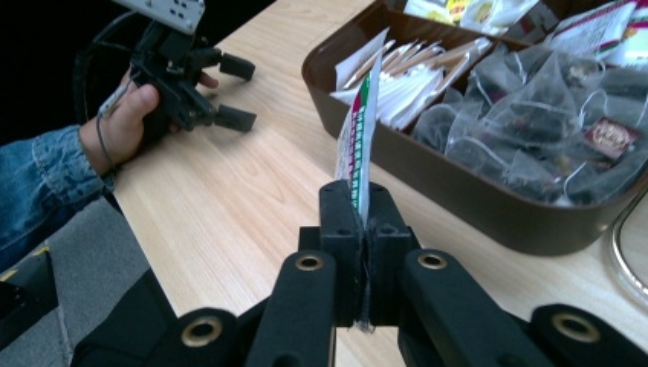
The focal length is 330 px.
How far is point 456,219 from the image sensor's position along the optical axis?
0.239 metres

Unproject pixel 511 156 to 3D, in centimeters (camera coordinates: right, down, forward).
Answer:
(11.2, -1.6, 19.6)

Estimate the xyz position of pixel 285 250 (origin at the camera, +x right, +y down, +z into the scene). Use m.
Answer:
(-0.031, 0.053, 0.265)

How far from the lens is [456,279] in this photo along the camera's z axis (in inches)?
2.53

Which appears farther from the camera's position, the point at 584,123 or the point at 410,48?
the point at 410,48

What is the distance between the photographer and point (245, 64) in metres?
0.404

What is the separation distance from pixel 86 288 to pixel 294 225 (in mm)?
1235

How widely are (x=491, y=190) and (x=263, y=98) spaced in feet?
0.928

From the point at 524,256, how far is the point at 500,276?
21 mm

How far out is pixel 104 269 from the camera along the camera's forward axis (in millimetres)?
1177

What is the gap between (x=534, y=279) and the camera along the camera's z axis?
20.3 cm

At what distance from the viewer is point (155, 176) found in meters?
0.364

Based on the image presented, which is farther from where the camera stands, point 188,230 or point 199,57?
point 199,57

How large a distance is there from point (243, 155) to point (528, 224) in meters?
0.259

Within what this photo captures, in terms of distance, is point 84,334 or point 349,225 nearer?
point 349,225

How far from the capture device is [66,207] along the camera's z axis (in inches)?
13.69

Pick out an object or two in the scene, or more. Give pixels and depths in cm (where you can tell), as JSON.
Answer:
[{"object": "brown compartment box", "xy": [489, 207], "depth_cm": 19.6}, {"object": "flat white sachet", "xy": [355, 138]}]

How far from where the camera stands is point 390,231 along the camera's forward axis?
3.05 inches
